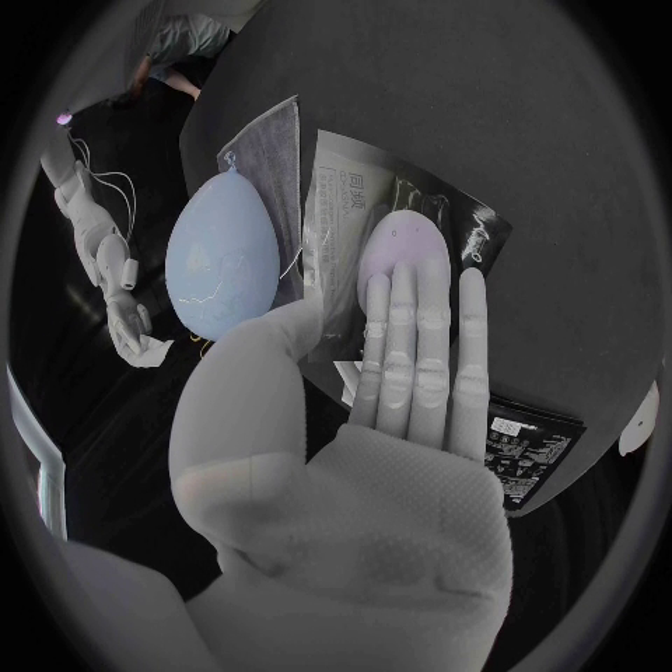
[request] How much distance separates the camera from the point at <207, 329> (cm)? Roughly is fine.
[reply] About 21 centimeters.
